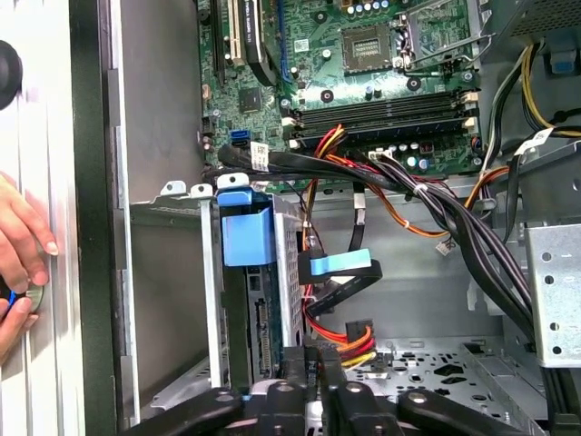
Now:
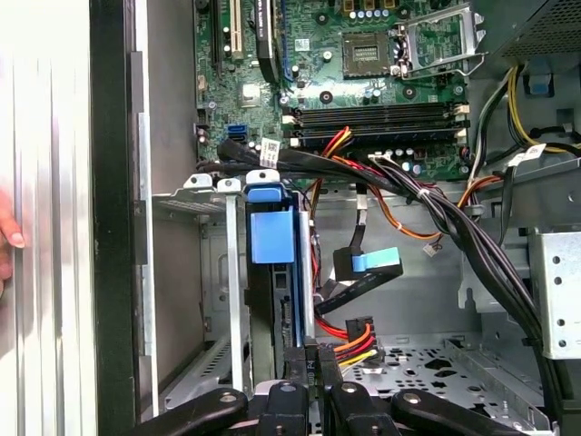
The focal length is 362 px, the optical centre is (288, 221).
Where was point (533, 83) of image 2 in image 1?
[555, 61]
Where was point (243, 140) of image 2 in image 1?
[246, 145]
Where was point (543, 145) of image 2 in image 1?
[549, 130]
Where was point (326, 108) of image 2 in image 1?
[327, 107]
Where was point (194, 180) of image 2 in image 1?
[170, 187]
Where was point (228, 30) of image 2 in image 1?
[228, 38]
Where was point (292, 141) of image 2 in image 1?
[291, 142]
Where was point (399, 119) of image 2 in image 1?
[403, 112]
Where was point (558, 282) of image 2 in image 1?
[550, 281]
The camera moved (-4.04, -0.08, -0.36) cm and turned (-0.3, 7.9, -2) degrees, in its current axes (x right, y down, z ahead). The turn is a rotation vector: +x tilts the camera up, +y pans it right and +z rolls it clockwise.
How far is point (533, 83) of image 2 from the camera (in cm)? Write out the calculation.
Same point in image 1: (555, 61)
Lens distortion: small
With the camera's turn undone = (555, 61) rotated by (0.3, -7.9, 2) degrees = (490, 80)
Shift in x = 490 − 533 = -43 px
Pixels from centre = 490 − 288 = 202 px
Depth = (focal length × move right − pixels from centre × move ahead) / shift = (362 × (-4.04) − 202 × (-0.36)) / (-43) = (-1462.48 − (-72.72)) / (-43) = -1389.76 / (-43) = 32.3 cm
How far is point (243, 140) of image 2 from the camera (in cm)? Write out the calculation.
Same point in image 1: (246, 145)
Lens distortion: small
With the camera's turn undone = (246, 145) rotated by (0.3, -7.9, 2) degrees = (197, 139)
Shift in x = 197 − 243 = -46 px
Pixels from centre = 197 − 288 = -91 px
Depth = (focal length × move right − pixels from centre × move ahead) / shift = (362 × (-4.04) − (-91) × (-0.36)) / (-46) = (-1462.48 − 32.76) / (-46) = -1495.24 / (-46) = 32.5 cm
